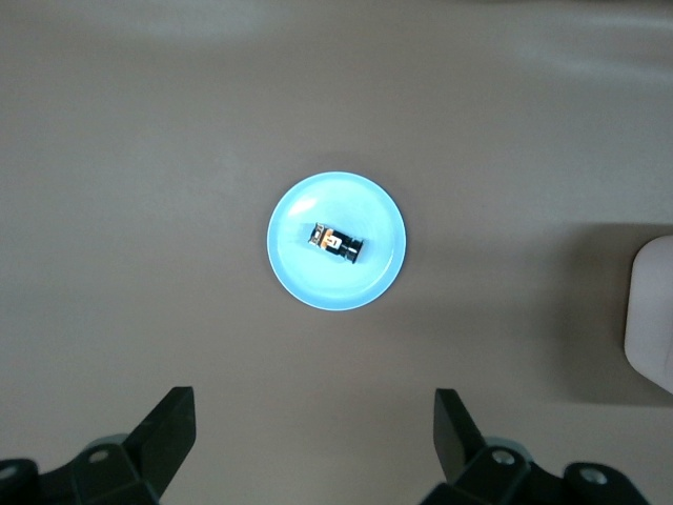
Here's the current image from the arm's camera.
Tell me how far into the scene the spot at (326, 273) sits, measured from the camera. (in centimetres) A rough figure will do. 57 cm from the camera.
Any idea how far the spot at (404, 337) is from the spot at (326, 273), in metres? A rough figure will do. About 0.14 m, straight-line.
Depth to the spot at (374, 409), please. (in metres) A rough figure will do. Depth: 0.59 m.
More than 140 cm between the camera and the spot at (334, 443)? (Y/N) N
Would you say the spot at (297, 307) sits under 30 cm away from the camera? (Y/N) N
